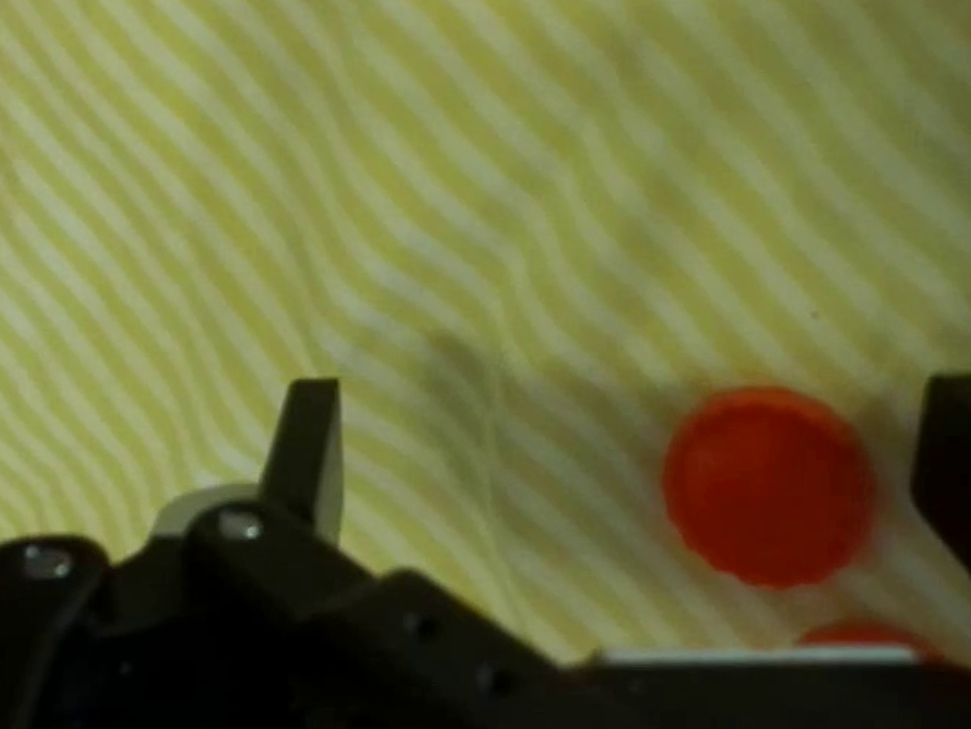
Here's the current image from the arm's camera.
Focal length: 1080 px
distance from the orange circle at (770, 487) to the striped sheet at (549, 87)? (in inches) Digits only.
2.7

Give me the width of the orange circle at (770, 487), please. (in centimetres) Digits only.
3.0

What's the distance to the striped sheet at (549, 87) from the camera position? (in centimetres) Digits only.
16.7

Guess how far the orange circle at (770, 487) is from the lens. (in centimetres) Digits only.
15.8

